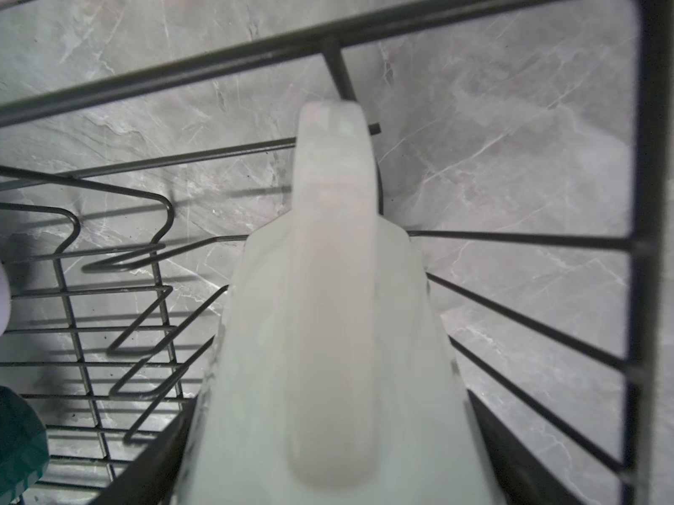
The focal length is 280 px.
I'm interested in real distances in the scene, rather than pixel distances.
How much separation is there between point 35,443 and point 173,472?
0.795 ft

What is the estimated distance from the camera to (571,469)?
19.1 centimetres

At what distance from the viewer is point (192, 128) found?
0.592 feet

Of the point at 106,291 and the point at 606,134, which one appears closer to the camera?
the point at 606,134

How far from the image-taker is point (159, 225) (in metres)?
0.20

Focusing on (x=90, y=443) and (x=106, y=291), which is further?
(x=90, y=443)

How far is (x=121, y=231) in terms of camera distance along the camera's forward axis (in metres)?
0.20

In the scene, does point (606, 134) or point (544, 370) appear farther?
point (544, 370)

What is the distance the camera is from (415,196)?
6.70 inches

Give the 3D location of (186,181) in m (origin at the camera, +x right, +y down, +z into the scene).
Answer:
(-0.101, -0.045, 0.187)

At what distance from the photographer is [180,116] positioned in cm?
18.0

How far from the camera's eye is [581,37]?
0.473ft

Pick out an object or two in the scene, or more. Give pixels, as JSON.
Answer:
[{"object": "cream-white mug", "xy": [329, 350]}]

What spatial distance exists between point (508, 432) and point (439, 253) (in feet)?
0.35

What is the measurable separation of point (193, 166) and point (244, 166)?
36 mm

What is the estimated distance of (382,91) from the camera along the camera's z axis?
162mm

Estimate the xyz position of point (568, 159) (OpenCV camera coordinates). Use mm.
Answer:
(127, -48, 156)

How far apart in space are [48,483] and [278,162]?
350 millimetres
